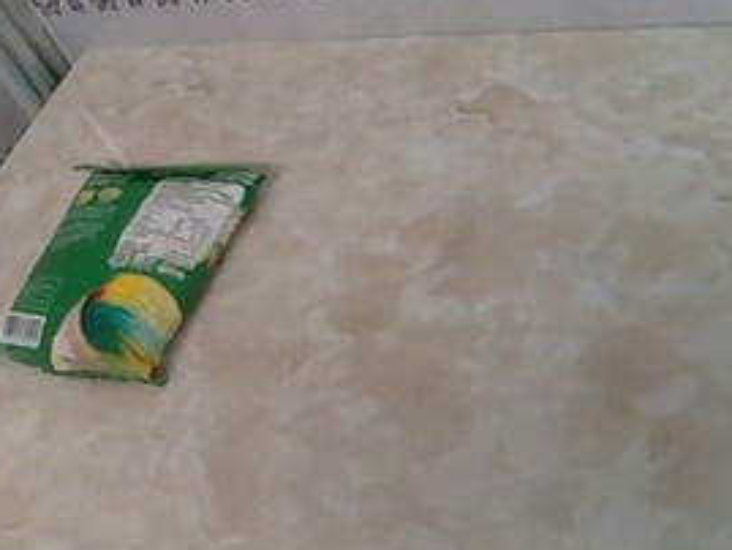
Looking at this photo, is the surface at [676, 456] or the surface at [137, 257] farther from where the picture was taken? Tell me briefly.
The surface at [137, 257] is the more distant one.
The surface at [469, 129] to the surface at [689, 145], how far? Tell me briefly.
They're about 11.6cm apart.
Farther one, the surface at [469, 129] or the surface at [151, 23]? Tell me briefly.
The farther one is the surface at [151, 23].
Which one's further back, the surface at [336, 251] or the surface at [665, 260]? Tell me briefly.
The surface at [336, 251], I'd say.
